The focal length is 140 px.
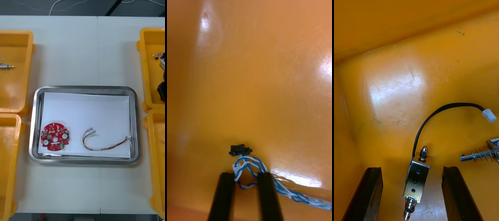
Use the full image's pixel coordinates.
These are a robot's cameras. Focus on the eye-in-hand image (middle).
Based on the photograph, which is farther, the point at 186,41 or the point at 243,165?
the point at 243,165

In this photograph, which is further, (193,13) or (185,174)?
(185,174)

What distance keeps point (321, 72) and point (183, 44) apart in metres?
0.09

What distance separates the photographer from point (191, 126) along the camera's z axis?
94 millimetres

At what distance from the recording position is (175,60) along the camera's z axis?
3.21 inches

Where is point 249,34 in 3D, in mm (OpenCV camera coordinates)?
(2, -44, 78)

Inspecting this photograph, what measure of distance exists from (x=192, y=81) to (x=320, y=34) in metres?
0.08

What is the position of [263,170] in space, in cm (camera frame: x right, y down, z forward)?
(1.3, 4.6, 10.3)

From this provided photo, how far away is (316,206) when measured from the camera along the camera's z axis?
0.357ft

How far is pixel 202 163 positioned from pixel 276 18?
0.11 m

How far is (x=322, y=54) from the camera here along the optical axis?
81 millimetres

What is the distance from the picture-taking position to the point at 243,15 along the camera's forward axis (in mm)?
75

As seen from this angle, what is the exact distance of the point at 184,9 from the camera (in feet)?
0.24

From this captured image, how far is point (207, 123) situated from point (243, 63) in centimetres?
4.7

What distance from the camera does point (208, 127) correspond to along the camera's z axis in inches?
3.72

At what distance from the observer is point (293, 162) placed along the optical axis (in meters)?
0.10
